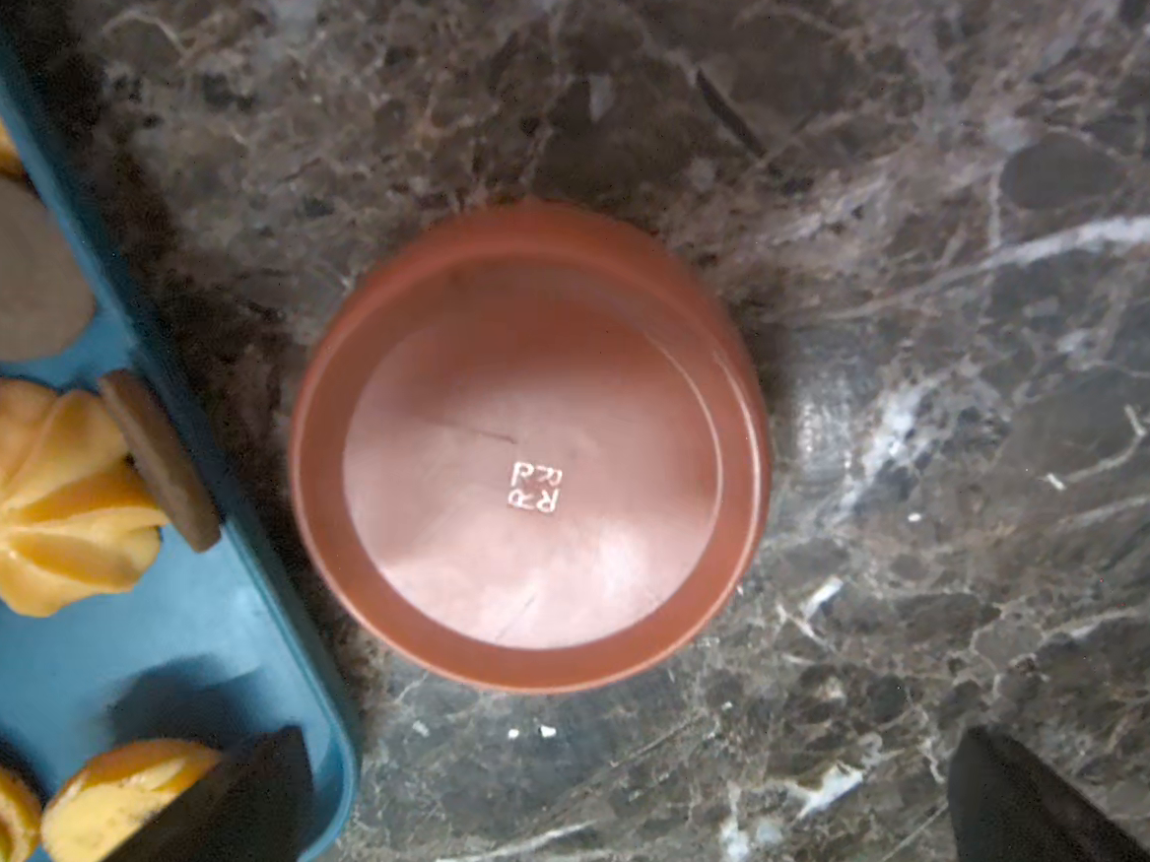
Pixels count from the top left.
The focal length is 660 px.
Q: in this photo, which way does the blue tray at (x=189, y=658) have to slide to end up at the red-brown lid: right or left?
A: Right.
Q: Is the width of the red-brown lid too great for fingers that open to 200 mm? (Y/N)
A: N.
Q: can you tell me if the red-brown lid is down or up from the blue tray at (x=189, y=658) in the picture?
A: Up.
